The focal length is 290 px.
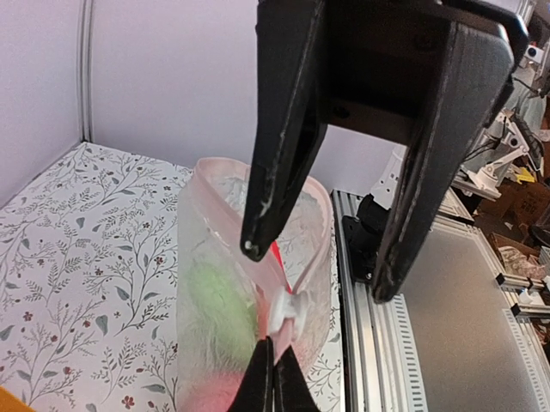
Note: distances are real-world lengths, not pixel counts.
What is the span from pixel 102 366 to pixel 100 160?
51.7cm

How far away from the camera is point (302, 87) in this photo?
7.4 cm

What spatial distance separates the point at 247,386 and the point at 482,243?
99.6 cm

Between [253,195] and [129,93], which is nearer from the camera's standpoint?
[253,195]

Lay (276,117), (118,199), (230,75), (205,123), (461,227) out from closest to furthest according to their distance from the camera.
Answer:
(276,117)
(118,199)
(230,75)
(205,123)
(461,227)

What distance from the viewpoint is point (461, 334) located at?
1.544 ft

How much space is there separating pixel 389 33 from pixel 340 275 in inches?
20.62

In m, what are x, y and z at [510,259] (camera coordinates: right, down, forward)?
(1.142, 0.275, 1.063)

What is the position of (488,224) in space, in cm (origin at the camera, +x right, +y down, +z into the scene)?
(243.3, 24.9, 267.8)

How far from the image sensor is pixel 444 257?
26.17 inches

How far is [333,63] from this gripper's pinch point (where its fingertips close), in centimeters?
10.6

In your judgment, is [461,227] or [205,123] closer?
[205,123]

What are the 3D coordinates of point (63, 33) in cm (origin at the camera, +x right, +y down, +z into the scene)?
(-49.5, -40.1, 48.9)

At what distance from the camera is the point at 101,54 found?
1.970 feet

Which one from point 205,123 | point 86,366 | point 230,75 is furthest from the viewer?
point 205,123

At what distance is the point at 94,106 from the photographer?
0.685 m

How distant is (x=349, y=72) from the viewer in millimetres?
100

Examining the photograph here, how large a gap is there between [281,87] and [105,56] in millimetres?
765

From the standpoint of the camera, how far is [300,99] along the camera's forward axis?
75 millimetres

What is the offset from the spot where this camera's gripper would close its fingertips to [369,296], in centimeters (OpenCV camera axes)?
(18.2, 12.6, 41.9)

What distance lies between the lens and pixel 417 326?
47.2cm

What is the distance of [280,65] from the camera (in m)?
0.074

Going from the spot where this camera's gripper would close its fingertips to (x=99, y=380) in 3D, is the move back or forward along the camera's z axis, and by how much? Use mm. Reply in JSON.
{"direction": "forward", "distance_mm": 187}

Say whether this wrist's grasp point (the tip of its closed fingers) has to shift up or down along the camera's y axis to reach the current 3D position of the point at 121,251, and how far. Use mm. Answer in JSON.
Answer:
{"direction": "down", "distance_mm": 32}

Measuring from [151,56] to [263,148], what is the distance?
689 mm

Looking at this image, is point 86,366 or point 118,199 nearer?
point 86,366

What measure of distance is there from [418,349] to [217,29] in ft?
2.489
